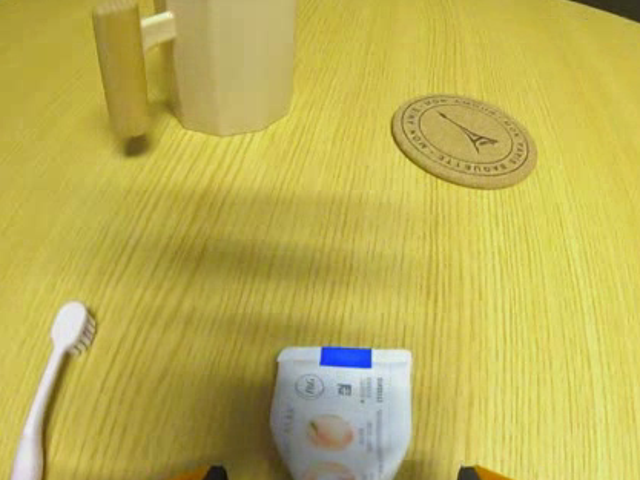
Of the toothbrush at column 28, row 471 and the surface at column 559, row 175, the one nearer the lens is the toothbrush at column 28, row 471.
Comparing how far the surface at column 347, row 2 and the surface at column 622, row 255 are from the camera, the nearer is the surface at column 622, row 255.
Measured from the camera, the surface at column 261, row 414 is 16.6 cm away.
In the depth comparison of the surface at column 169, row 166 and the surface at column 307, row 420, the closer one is the surface at column 307, row 420.
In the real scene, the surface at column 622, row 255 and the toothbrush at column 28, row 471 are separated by 29.3 cm, point to point.
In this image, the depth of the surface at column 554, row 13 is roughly 46.7 cm.
